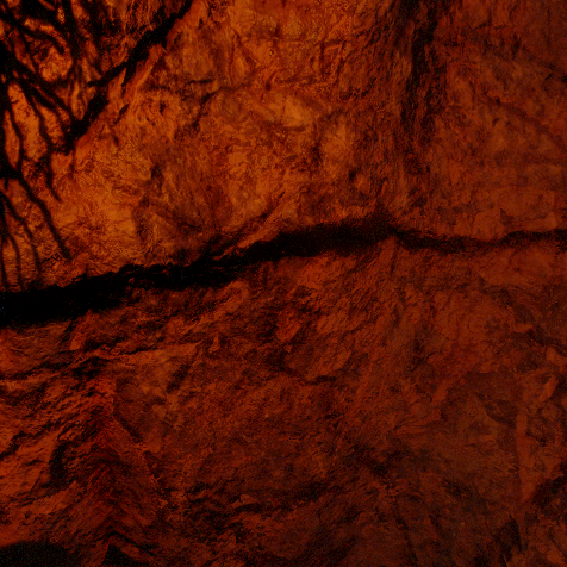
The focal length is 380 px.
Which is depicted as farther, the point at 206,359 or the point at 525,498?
the point at 525,498

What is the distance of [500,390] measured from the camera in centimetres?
202

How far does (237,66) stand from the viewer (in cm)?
150

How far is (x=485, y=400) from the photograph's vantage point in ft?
6.59

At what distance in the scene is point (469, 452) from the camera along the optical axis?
1991 mm

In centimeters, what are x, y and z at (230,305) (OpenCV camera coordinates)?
(-23, 9, 157)

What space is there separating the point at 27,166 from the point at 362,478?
77.0 inches

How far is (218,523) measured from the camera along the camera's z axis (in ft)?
5.27

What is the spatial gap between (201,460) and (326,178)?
127 centimetres

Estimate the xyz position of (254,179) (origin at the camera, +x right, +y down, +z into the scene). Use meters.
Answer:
(-0.12, -0.41, 1.53)

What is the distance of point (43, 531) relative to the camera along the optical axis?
1.44m

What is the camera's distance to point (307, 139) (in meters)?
1.54

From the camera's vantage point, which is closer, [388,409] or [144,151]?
[144,151]

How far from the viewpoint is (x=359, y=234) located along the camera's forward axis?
1.64 meters

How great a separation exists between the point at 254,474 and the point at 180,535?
404 millimetres

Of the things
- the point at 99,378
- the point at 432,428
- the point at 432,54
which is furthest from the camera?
the point at 432,428

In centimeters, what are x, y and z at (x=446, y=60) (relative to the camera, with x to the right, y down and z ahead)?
(72, -100, 184)

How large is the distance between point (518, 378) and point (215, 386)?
5.04 feet

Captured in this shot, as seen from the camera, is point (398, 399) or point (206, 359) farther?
point (398, 399)

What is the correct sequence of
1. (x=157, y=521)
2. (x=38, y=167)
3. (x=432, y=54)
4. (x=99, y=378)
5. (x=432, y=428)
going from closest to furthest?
(x=38, y=167)
(x=99, y=378)
(x=157, y=521)
(x=432, y=54)
(x=432, y=428)

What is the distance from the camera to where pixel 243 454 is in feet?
5.33

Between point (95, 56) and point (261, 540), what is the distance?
2012 millimetres

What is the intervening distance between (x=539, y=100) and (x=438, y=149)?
564mm
